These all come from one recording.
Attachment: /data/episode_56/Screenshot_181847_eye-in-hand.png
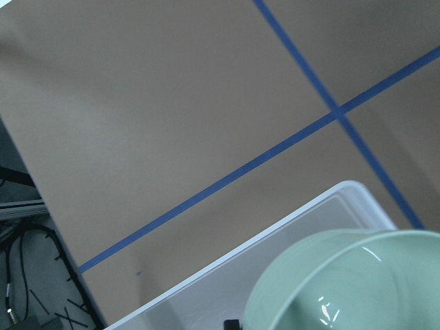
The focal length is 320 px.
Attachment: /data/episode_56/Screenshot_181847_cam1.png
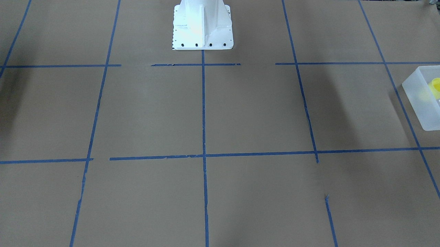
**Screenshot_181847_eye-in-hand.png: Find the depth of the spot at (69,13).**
439 millimetres.

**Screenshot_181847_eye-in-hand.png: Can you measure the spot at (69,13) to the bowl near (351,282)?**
471 millimetres.

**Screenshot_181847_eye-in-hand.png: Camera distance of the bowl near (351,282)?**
193 millimetres.

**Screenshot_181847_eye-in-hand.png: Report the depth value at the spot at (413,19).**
330 millimetres.

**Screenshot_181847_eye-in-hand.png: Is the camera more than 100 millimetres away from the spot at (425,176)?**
Yes.

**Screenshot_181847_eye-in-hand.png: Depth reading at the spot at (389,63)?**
336 millimetres.

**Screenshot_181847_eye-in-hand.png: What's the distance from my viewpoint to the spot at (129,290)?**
417 millimetres.

